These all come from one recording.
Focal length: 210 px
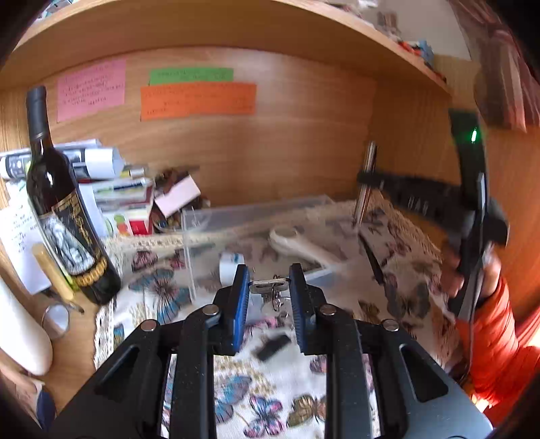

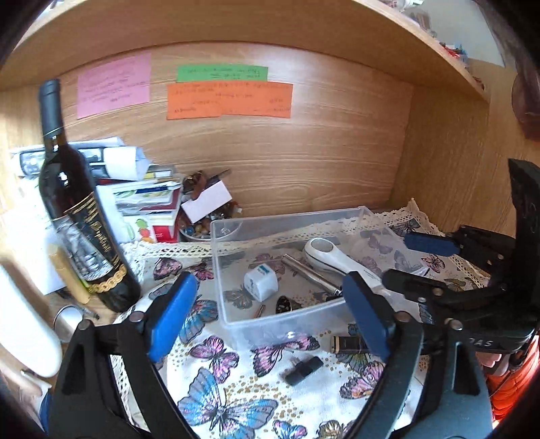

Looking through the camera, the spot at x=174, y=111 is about 272 millimetres away.
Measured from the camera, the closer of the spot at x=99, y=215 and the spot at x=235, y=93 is the spot at x=99, y=215.
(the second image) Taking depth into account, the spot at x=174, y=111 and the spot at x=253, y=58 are 152 millimetres apart.
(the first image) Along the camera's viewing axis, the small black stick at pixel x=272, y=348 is 201 millimetres out.
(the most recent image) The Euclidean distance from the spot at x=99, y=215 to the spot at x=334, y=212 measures 325 millimetres.
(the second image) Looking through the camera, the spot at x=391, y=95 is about 343 millimetres away.
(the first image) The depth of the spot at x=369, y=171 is 217 millimetres.
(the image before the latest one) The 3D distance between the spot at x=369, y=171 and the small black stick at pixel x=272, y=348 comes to 231 millimetres.
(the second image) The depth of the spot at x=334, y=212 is 320 millimetres.
